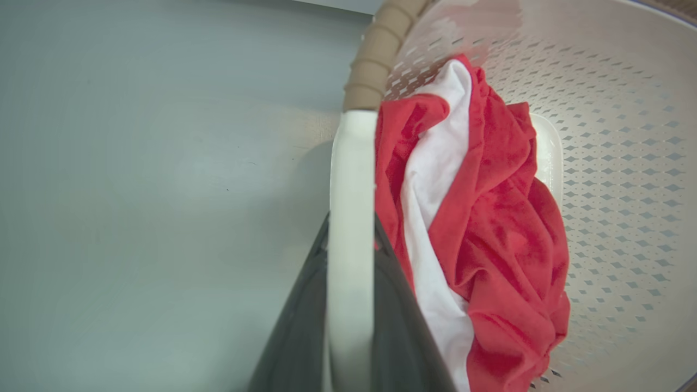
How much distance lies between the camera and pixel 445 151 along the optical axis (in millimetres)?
136

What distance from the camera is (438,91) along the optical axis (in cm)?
13.2

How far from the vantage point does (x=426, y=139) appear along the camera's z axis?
0.13 metres

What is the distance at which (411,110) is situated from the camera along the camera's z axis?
0.406 feet

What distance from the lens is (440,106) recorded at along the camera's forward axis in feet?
0.41

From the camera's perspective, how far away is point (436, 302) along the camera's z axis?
0.432 feet

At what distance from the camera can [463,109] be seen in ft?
0.45

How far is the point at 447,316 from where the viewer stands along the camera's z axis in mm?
134

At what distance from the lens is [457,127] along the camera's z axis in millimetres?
138
